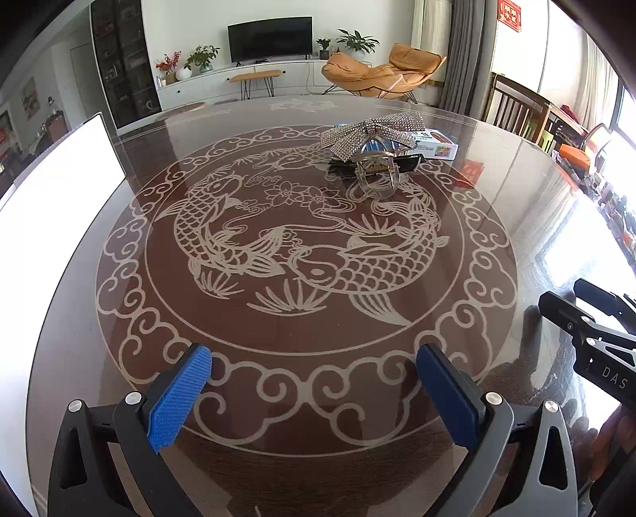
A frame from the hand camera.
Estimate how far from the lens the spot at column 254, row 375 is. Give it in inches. Somewhere near 4.9 in.
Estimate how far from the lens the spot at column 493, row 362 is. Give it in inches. Somewhere near 4.7 in.
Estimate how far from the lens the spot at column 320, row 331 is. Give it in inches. Somewhere near 5.5 in.
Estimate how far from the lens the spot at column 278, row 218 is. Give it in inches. Somewhere near 7.6 in.
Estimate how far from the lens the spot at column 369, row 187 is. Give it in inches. Somewhere near 8.5 in.
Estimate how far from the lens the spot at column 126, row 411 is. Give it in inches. Somewhere near 2.3 in.
